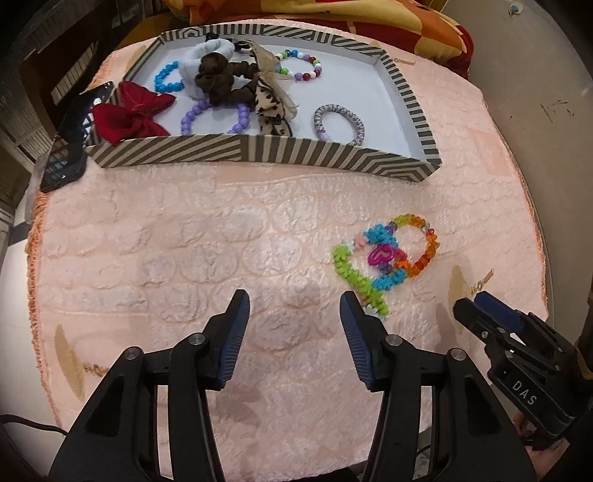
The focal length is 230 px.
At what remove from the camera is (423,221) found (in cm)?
19.3

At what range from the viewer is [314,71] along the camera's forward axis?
0.22 metres

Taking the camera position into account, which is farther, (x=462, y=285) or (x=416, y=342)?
(x=462, y=285)

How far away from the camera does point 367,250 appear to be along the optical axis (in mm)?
178

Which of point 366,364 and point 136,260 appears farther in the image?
point 136,260

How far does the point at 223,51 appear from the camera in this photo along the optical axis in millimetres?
159

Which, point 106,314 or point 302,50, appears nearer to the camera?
point 106,314

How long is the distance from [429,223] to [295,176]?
0.458 ft

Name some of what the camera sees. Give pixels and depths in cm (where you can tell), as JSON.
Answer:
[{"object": "green coil", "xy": [352, 274], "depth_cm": 16.2}, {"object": "red bow", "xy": [129, 115], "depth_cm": 13.8}, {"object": "black phone", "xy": [74, 145]}, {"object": "orange bead bracelet", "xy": [423, 255]}, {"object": "blue coil", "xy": [381, 237], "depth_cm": 17.3}, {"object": "striped tray", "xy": [259, 149], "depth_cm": 16.1}]

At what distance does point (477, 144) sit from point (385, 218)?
0.968 feet

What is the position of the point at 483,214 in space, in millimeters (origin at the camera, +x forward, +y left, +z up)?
(227, -256, 38)

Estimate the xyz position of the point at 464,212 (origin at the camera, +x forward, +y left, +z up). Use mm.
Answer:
(217, -205, 36)

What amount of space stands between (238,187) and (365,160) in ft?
0.35

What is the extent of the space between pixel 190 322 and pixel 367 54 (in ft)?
1.30

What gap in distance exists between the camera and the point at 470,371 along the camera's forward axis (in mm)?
53

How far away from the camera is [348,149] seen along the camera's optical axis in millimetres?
160

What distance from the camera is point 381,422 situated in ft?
0.15

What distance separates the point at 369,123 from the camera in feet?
0.71
